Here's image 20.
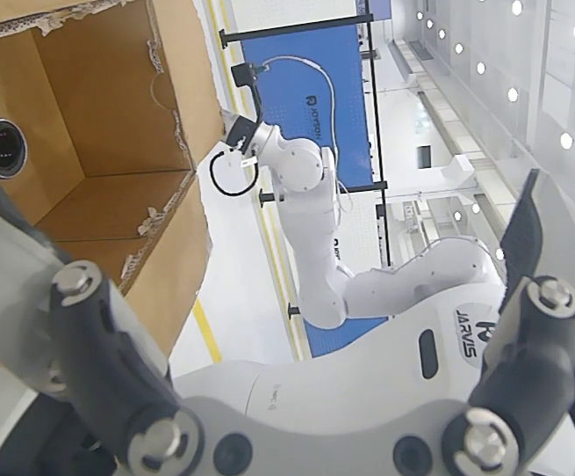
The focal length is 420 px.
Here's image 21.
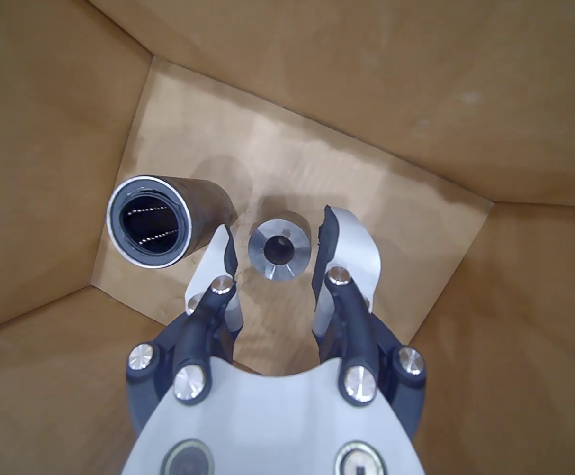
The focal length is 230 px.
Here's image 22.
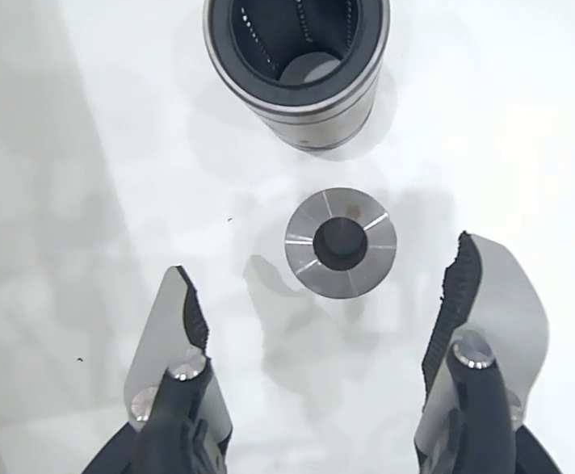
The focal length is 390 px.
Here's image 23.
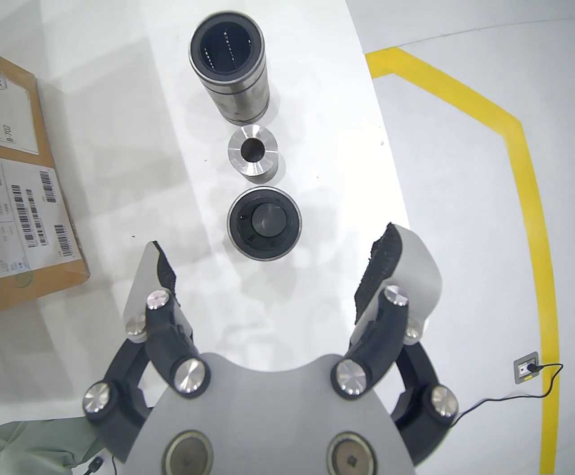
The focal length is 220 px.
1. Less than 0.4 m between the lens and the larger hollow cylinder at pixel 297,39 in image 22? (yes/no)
yes
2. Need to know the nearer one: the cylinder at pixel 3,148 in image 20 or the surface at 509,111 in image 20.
cylinder at pixel 3,148 in image 20
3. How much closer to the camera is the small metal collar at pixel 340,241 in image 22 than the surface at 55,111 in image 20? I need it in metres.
0.39
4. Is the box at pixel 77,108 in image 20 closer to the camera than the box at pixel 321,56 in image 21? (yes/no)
no
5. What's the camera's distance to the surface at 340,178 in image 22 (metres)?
0.18
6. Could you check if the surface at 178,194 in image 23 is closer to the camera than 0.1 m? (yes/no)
no
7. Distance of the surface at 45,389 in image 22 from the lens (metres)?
0.21
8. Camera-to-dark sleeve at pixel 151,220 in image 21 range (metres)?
0.13
